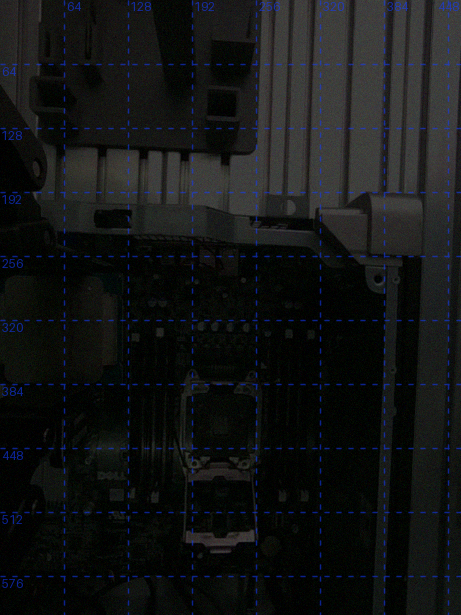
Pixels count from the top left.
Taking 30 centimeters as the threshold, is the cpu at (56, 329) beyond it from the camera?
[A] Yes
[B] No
[B]
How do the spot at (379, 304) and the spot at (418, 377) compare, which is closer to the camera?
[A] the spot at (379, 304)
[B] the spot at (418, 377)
[A]
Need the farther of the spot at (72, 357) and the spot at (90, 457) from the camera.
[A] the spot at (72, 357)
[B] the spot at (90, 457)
[B]
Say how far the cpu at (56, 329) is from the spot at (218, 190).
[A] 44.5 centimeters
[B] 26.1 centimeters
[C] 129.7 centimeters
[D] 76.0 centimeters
[B]
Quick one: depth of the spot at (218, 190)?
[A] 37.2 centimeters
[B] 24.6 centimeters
[A]
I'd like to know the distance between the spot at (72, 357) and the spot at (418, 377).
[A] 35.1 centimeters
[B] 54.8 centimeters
[A]
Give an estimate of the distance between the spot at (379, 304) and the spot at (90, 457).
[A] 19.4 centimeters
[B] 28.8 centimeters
[B]
